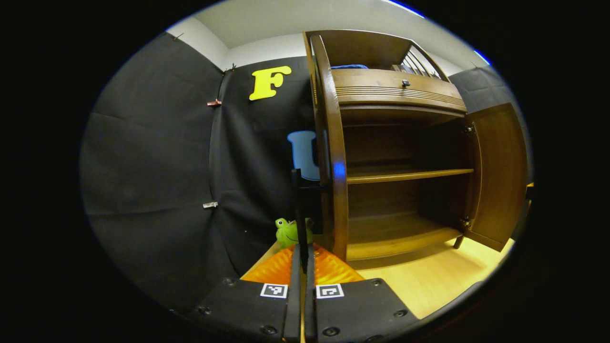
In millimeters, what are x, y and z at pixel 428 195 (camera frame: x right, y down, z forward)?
(651, 133, 593)

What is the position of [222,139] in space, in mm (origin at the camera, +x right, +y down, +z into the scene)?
(-511, -240, 848)

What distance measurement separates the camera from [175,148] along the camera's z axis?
547mm

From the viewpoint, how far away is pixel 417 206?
0.67m

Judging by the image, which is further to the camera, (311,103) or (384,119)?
(311,103)

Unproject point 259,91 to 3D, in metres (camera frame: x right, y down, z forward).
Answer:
(-0.294, -0.618, 0.854)

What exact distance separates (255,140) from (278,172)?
0.27 metres

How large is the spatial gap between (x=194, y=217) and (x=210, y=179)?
0.931ft

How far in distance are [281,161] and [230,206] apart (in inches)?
17.92

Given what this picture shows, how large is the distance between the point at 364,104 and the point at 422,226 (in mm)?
622

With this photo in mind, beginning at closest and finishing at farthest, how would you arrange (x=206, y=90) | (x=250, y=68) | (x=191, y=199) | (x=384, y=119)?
1. (x=384, y=119)
2. (x=191, y=199)
3. (x=206, y=90)
4. (x=250, y=68)

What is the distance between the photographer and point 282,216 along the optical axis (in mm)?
886

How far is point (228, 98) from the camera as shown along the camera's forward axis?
0.86 meters

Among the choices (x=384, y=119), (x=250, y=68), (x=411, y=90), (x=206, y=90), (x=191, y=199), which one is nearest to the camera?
(x=411, y=90)

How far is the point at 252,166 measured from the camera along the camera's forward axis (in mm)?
857

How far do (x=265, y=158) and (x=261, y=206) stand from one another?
1.094 ft

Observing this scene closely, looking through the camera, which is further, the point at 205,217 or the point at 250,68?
the point at 250,68

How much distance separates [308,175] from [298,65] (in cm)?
92.1

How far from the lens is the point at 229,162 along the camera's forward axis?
0.86 metres

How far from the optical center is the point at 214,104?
80.0 centimetres

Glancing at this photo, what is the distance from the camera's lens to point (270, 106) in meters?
0.85

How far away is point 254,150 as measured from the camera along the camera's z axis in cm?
85.8

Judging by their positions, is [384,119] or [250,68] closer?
[384,119]
